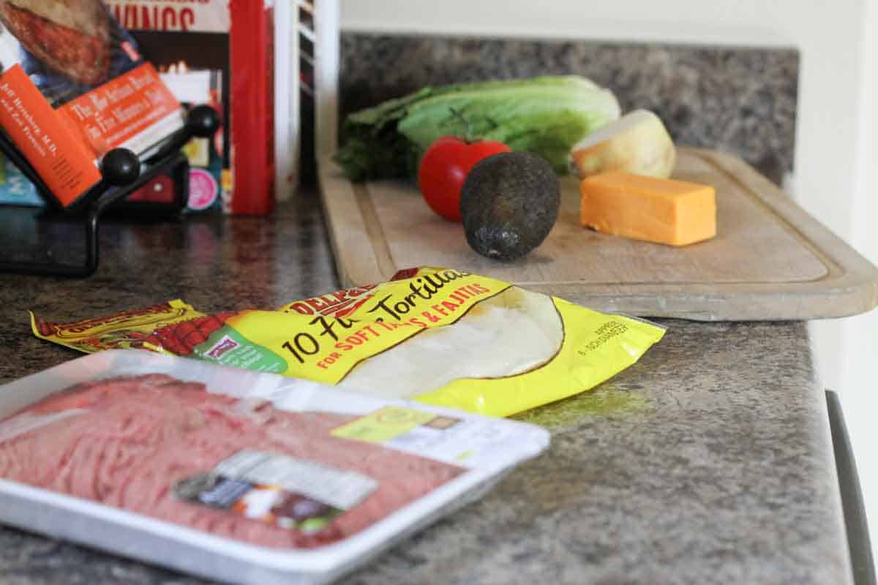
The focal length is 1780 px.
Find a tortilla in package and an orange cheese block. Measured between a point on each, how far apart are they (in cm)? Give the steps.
Tortilla in package: at (420, 342), depth ~ 87.4 cm
Orange cheese block: at (648, 207), depth ~ 113.1 cm
Offset across the image ~ 16.3 cm
Depth offset = 113.1 - 87.4 = 25.7 cm
Total distance = sqrt(offset across the image**2 + depth offset**2) = sqrt(16.3**2 + 25.7**2) = 30.4 cm
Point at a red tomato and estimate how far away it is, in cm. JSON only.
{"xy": [451, 171], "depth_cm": 120.0}
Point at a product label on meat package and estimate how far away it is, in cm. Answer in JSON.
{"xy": [278, 491], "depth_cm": 72.0}
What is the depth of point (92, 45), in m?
1.167
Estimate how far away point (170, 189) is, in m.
1.237
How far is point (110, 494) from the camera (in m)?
0.727
